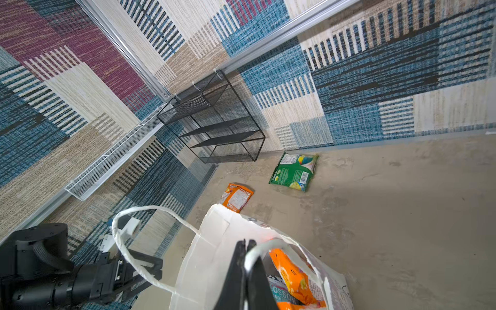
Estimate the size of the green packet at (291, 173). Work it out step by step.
Real size ≈ 11.4 cm
Opposite edges: (289, 187), (296, 154)
Size in the image = √((296 - 289)² + (187 - 154)²) = 34 px
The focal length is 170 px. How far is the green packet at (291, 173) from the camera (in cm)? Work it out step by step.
Distance from the camera = focal length × real size / size in the image = 170 × 11.4 / 34 = 57.0 cm
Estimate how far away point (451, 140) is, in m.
0.416
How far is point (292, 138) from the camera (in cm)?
70.0
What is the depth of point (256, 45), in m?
0.458
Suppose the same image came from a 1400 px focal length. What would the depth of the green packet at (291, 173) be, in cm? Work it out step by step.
Distance from the camera = focal length × real size / size in the image = 1400 × 11.4 / 34 = 469.4 cm
